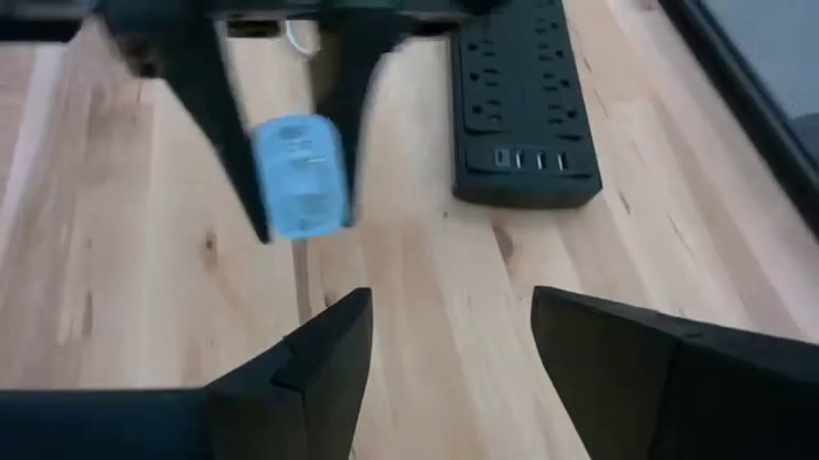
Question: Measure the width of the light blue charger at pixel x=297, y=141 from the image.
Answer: 1 inch

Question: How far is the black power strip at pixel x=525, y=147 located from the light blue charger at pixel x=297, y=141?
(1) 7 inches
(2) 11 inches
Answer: (1) 7 inches

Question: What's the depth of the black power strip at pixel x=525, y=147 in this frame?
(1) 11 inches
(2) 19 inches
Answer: (1) 11 inches

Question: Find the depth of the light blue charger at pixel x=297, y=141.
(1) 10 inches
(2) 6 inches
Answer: (2) 6 inches

